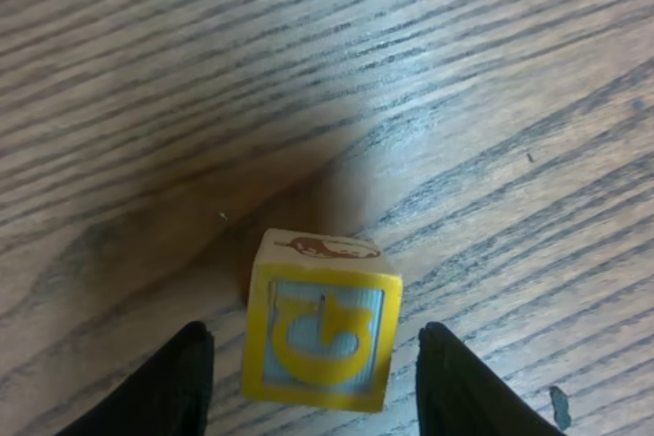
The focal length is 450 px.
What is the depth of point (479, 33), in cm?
11.2
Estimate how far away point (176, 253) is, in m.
0.12
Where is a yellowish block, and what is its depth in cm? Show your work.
Pixel: (325, 283)
Endpoints: (248, 312), (394, 330)
Size in pixels = sqrt((394 - 248)^2 + (330 - 312)^2) = 147 px
Actual size ≈ 2.9 cm
Depth = focal length * actual size / size in pixels = 450 * 2.9 / 147 = 8.9 cm
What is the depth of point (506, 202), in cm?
11.7
